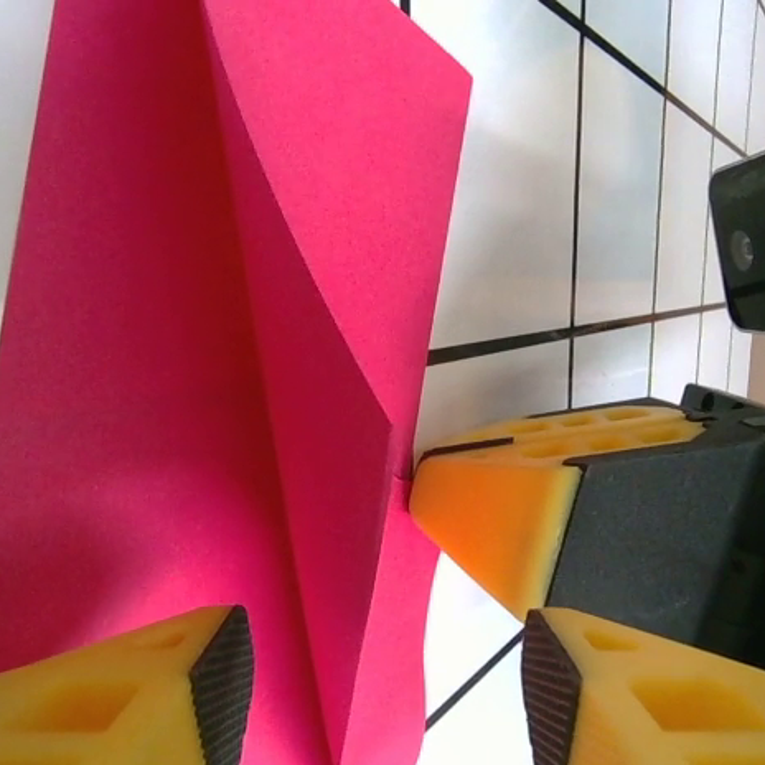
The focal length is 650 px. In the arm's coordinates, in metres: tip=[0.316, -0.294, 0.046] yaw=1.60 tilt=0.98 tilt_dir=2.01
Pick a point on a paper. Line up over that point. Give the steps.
Paper: pixel (239, 185)
Where the gripper would land: (222, 578)
Error right in the picture ≈ 0.004 m
Error up in the picture ≈ 0.068 m
Picture right, in the arm's axes = (cos(yaw), sin(yaw)) = (cos(1.60), sin(1.60)) = (-0.029, 1.000)
Picture up, in the arm's axes = (-sin(yaw), cos(yaw)) = (-1.000, -0.029)
Move = error right × picture right + error up × picture up = 0.004 × (-0.029, 1.000) + 0.068 × (-1.000, -0.029) = (-0.068, 0.002) m
New position = tip + move = (0.316, -0.294) + (-0.068, 0.002) = (0.248, -0.292) m
Distance to move = √((-0.068)² + 0.002²) = 0.068 m
Lined up to begin with (within 0.02 m)? 0.068 ≥ 0.02, so no
